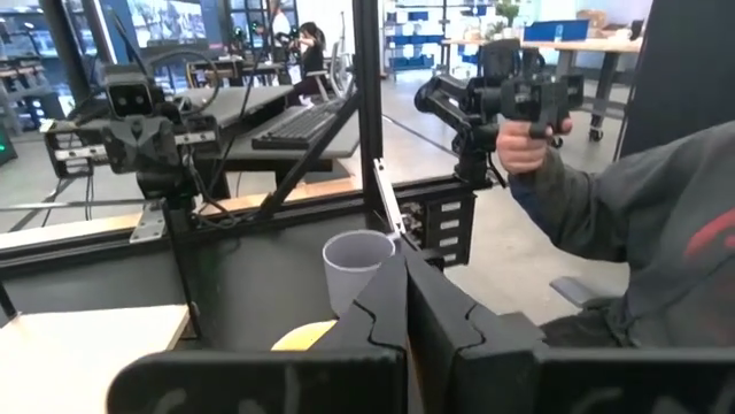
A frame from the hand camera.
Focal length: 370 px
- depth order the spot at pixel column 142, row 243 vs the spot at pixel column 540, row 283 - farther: spot at pixel column 540, row 283
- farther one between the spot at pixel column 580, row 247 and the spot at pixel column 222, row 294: spot at pixel column 580, row 247
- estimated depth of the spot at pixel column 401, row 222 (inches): 27.6
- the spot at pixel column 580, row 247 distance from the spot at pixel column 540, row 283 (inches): 53.4
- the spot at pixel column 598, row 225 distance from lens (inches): 27.8
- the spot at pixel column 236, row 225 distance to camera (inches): 27.4
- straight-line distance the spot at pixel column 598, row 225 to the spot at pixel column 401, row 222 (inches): 14.9
